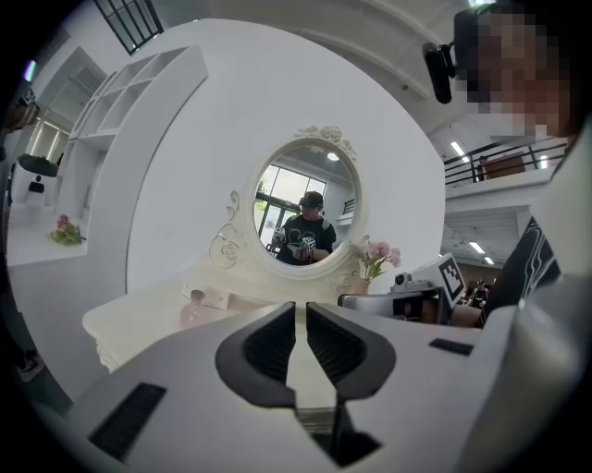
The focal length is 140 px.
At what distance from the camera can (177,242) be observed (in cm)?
49.0

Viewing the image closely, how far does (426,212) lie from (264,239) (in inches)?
38.68

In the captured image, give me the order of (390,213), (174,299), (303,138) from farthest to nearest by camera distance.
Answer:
(390,213), (303,138), (174,299)

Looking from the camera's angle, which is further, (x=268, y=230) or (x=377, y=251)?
(x=268, y=230)

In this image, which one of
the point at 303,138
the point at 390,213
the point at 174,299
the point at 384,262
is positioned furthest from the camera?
the point at 390,213

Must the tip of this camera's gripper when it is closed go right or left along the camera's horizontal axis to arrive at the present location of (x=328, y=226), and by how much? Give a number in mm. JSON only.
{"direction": "right", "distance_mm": 132}

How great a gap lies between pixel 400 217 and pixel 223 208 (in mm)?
839

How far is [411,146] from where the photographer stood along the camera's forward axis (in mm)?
665

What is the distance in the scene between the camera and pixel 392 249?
1.449ft

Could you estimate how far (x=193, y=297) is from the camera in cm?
28.3

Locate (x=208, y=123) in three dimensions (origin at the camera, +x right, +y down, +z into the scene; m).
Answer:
(-0.433, -0.549, 0.498)

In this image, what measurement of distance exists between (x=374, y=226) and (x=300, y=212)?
34.6 cm

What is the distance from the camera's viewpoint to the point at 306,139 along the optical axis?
541 mm

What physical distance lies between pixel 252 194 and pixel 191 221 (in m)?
0.287

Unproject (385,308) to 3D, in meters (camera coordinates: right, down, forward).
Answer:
(0.100, 0.083, 0.134)

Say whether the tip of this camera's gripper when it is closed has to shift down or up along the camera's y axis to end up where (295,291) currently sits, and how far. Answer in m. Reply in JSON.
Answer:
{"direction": "down", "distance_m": 0.178}

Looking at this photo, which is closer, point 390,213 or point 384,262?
point 384,262

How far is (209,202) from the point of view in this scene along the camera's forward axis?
0.501m

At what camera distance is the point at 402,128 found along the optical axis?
0.653m

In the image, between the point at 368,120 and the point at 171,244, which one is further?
the point at 368,120

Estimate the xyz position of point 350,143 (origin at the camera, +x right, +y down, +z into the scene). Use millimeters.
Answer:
(246, -434, 562)

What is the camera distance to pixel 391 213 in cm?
61.9

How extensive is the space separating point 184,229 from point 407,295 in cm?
71.2

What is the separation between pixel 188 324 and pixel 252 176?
0.530m

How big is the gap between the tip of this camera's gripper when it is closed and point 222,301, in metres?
0.425

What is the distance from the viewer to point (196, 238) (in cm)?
49.9

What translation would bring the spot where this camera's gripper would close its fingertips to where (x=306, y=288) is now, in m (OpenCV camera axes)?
(0.029, 0.168, 0.451)
